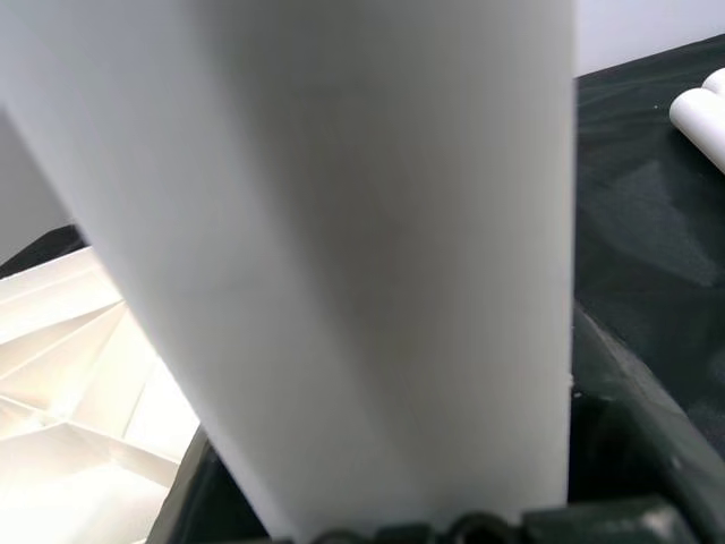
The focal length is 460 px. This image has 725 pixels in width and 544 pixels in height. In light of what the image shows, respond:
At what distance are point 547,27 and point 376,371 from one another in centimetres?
4.2

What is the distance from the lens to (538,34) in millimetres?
46

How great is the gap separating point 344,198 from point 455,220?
12 mm

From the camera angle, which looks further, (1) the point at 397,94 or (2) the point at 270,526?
(2) the point at 270,526

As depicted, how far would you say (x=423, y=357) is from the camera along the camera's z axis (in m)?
0.056

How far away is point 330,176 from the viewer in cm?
4.8

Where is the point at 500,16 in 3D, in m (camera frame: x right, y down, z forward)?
(0.013, -0.024, 0.044)

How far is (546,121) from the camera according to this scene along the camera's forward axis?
0.050 meters

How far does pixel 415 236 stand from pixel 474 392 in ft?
0.076

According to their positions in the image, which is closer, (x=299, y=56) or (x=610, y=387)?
(x=299, y=56)

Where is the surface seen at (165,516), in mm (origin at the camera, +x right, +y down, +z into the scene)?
(-26, 34, 61)

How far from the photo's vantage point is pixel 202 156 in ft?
0.155

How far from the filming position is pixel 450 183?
49 mm

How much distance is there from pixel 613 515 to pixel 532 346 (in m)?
0.021

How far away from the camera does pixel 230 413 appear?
0.061 m

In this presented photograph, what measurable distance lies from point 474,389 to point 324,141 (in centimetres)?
3.6

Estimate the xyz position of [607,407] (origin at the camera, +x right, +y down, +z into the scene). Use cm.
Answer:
(3.4, 2.0, 6.3)

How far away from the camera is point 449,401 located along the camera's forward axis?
0.195 feet

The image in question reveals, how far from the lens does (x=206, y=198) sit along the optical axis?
1.93 inches
